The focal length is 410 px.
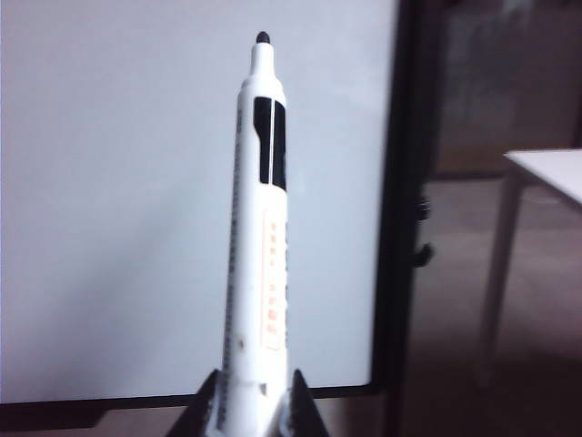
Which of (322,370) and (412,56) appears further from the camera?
(322,370)

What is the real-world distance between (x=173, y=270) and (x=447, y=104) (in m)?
2.982

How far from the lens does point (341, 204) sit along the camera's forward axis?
410 millimetres

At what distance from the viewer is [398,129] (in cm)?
38.3

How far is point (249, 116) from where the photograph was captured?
11.0 centimetres

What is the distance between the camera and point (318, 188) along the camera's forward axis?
1.320 ft

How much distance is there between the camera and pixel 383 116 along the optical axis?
14.91 inches

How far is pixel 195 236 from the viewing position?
414 mm

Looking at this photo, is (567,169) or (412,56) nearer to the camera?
(412,56)

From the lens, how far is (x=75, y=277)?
1.389ft

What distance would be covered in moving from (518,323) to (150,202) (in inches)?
69.19

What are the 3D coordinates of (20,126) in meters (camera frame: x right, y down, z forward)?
(-0.242, -0.080, 0.364)

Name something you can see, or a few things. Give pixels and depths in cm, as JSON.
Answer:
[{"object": "marker pen", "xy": [260, 228], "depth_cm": 9.9}, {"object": "thin leg", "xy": [500, 264], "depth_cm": 122.3}, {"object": "white table", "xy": [551, 172], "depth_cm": 93.1}, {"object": "whiteboard", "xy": [118, 228], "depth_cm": 40.7}]

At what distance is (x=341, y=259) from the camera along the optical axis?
435 mm

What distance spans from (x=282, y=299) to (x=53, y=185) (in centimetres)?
36.8

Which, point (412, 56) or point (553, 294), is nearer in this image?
point (412, 56)

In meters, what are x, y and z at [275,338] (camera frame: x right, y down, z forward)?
(-0.005, 0.026, 0.091)

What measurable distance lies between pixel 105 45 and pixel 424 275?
194.5cm
